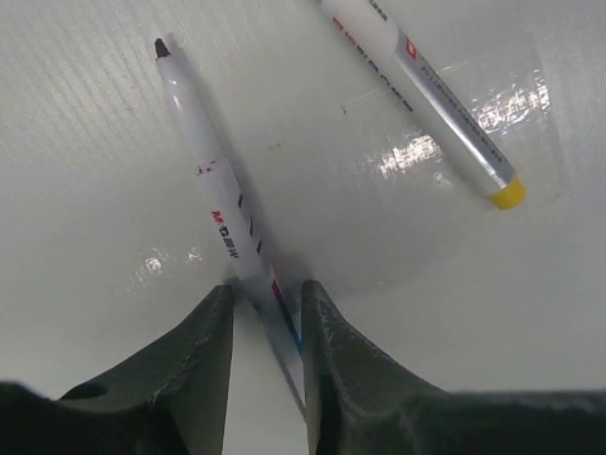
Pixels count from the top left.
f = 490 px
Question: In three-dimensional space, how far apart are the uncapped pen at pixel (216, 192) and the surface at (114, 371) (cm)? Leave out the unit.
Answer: 5.7

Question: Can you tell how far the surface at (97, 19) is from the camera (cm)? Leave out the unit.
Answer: 11.2

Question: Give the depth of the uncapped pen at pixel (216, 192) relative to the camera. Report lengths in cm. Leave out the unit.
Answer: 12.9

